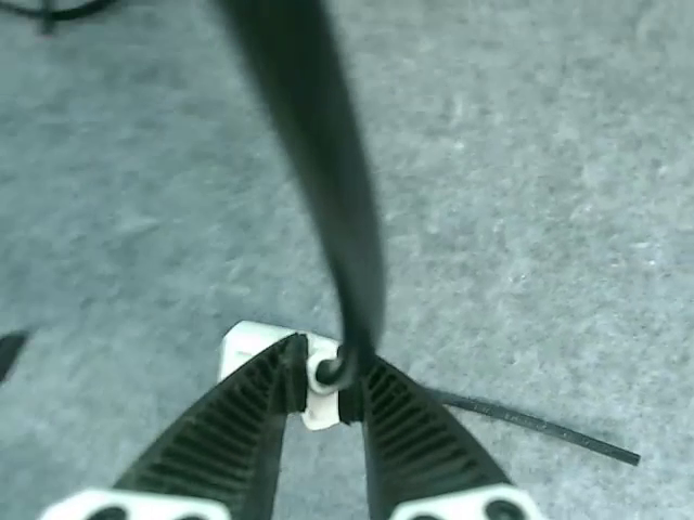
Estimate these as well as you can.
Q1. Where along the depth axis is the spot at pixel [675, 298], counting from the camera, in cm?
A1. around 20.2 cm

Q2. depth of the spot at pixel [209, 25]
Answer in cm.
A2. around 20.7 cm

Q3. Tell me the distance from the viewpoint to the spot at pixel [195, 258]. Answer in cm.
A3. around 22.2 cm

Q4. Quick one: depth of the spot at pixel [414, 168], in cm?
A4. around 20.6 cm

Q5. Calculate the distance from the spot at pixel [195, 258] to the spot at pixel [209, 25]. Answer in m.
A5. around 0.100 m

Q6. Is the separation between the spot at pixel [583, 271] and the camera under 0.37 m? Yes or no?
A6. yes

